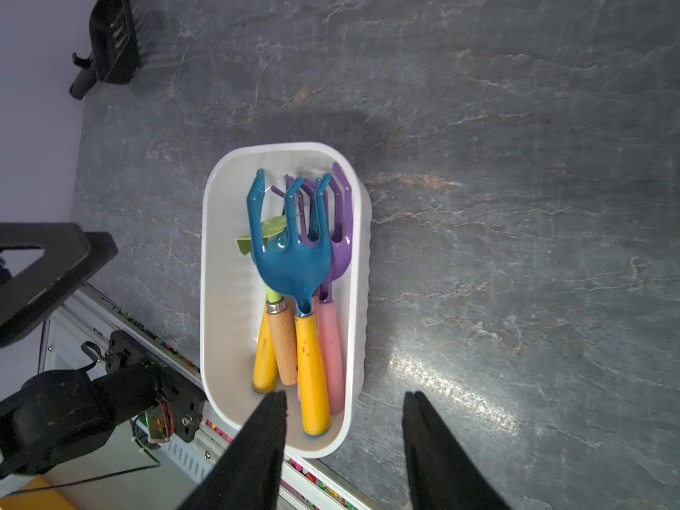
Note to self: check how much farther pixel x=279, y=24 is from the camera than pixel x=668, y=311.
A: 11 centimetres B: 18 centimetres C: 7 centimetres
A
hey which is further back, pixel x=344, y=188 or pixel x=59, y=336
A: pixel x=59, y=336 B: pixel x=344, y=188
A
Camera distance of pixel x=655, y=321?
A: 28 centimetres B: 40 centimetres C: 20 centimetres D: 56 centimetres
C
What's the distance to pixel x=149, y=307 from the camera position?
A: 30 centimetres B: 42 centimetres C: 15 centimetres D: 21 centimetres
B
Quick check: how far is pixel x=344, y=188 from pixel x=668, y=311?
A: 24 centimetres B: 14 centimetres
A
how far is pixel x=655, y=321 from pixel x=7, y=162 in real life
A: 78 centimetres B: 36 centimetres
A
